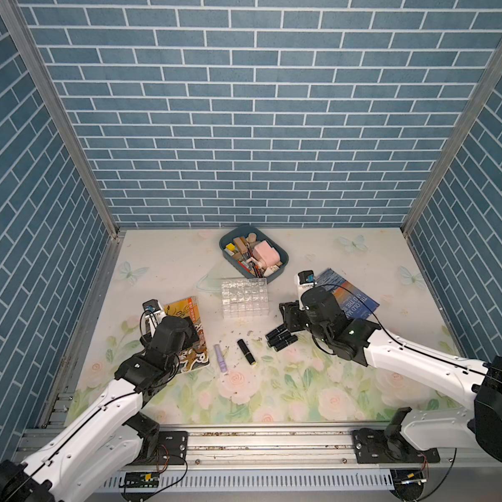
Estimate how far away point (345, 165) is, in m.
1.05
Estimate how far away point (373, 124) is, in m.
0.94
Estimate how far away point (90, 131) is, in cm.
95.1
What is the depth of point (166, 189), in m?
1.13
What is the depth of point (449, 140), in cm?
98.0
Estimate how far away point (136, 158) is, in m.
1.03
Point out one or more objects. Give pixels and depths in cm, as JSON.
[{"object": "black lipstick gold band", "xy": [250, 358], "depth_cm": 89.3}, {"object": "green circuit board", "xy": [137, 477], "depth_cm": 72.5}, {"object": "teal plastic storage bin", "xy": [249, 250], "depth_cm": 111.8}, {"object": "pink compact in bin", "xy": [263, 252], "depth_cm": 106.8}]
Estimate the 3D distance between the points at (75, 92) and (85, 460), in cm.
89.8
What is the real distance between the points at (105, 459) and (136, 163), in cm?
84.8
